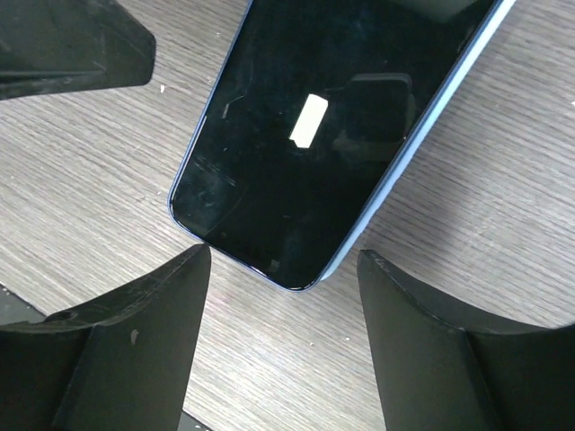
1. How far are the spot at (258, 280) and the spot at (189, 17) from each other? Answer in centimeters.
12.1
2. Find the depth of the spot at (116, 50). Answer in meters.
0.082
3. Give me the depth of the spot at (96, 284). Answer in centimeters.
20.8
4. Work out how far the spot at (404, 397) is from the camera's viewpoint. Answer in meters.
0.090
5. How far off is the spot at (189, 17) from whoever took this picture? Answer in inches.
5.8
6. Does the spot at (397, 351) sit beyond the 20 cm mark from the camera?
No
